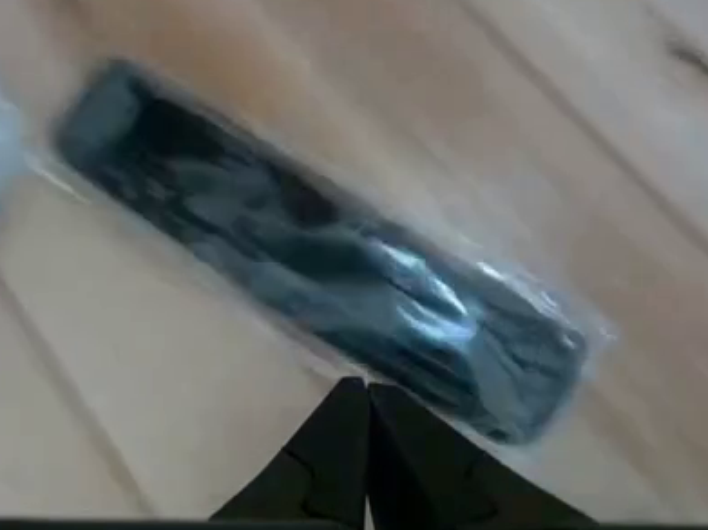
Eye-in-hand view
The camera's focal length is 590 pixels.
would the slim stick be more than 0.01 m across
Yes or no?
Yes.

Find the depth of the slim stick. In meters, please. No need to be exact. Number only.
0.13

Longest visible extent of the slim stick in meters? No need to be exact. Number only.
0.13

